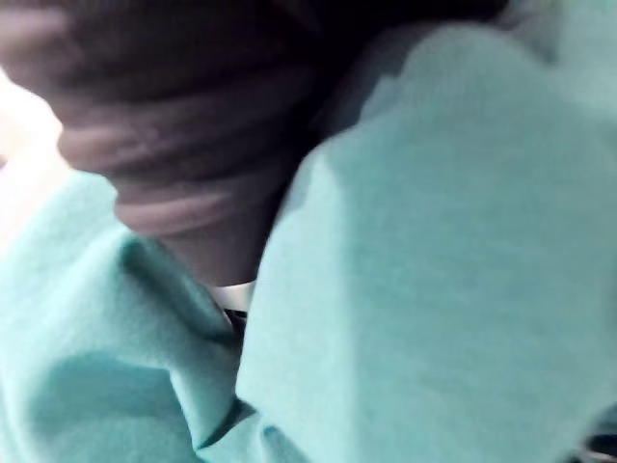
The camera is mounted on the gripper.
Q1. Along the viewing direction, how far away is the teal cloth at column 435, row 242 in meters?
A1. 0.053

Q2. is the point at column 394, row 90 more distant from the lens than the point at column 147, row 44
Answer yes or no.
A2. No.

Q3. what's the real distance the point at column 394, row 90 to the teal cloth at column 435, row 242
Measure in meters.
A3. 0.028

